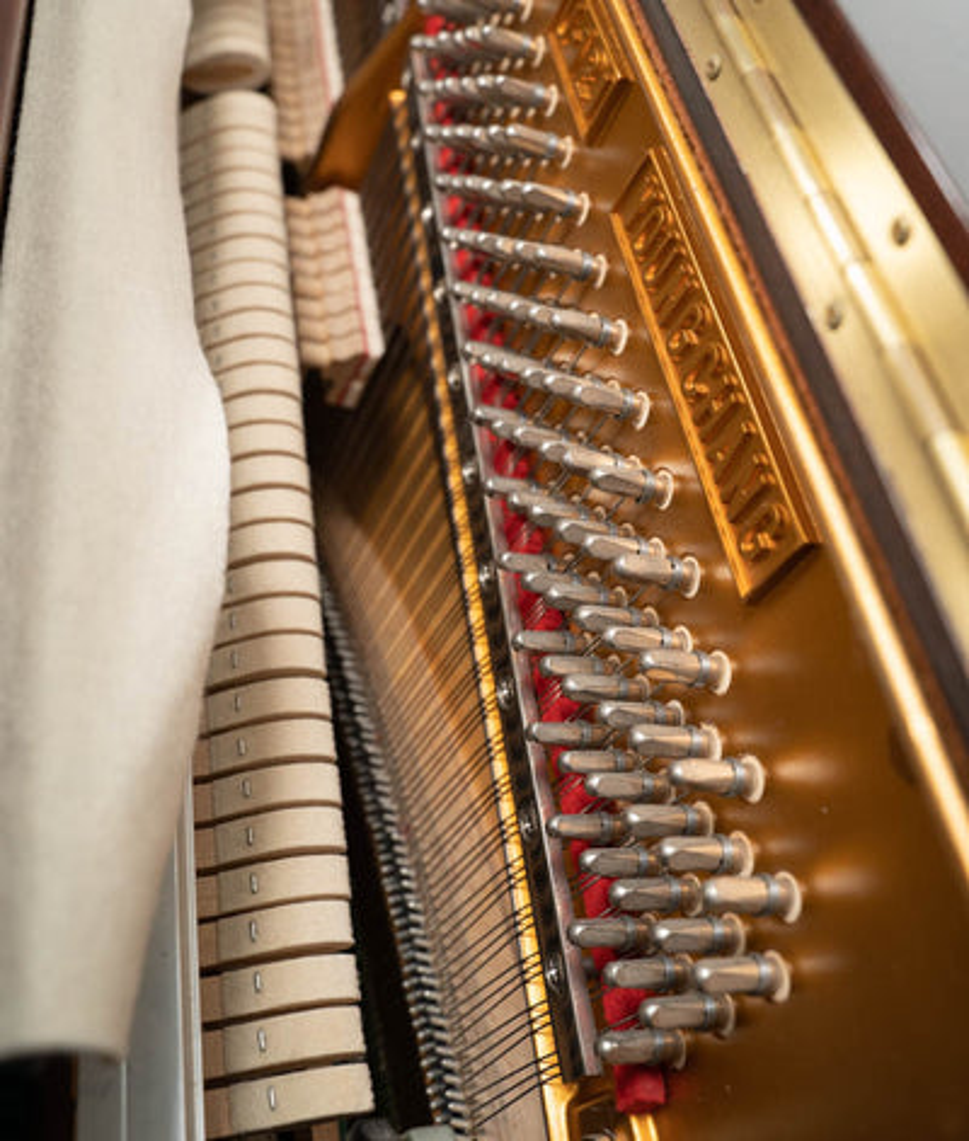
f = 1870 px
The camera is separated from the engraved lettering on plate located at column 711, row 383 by 75.8 cm.
